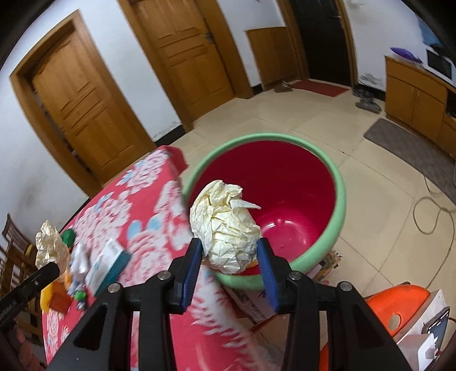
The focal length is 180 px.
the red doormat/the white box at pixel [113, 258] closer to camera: The white box.
